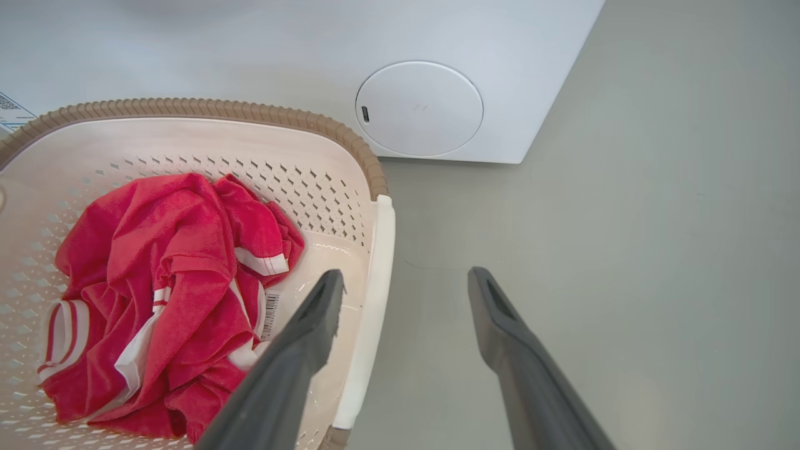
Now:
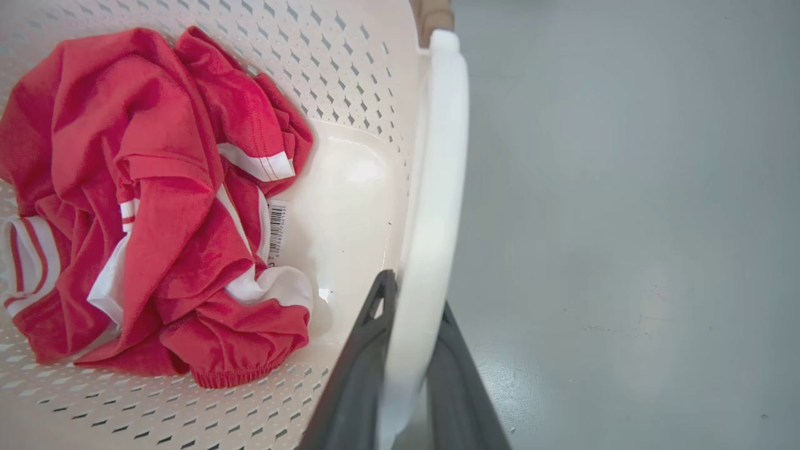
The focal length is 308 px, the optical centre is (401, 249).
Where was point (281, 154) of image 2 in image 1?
moved
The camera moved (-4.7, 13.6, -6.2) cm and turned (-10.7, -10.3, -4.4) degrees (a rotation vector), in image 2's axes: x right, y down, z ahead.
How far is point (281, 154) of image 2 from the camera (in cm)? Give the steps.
Same point in image 1: it moved, so can't triangulate
Depth by eye ≈ 20.5 cm
